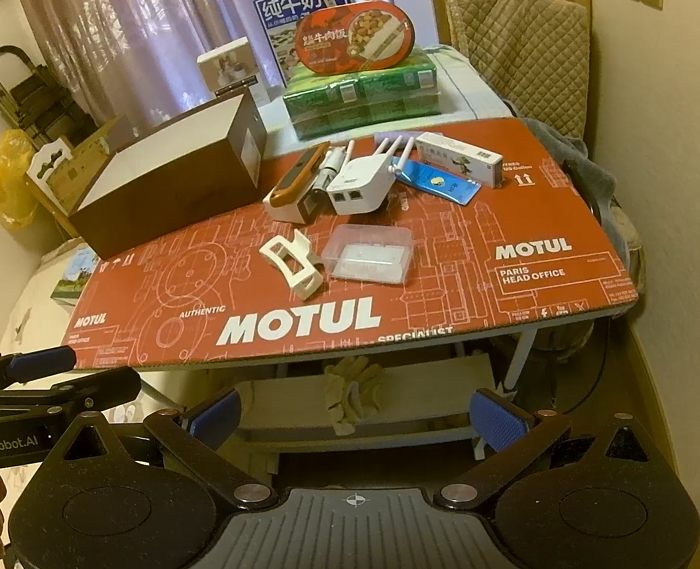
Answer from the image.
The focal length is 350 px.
Prompt: Tell me how far it is between pixel (x=575, y=386) and pixel (x=407, y=313). I need it in inches. Round it.
Response: 36

Prompt: Tell me how far it is between pixel (x=229, y=25) and pixel (x=559, y=437). I need it in inches. Round it.
Response: 75

Prompt: Tell me how far it is between pixel (x=484, y=134) and pixel (x=380, y=263). I need it in inches. Round it.
Response: 13

Prompt: At what distance from the camera does pixel (x=380, y=263) appear, in inches? Round it.
Response: 14

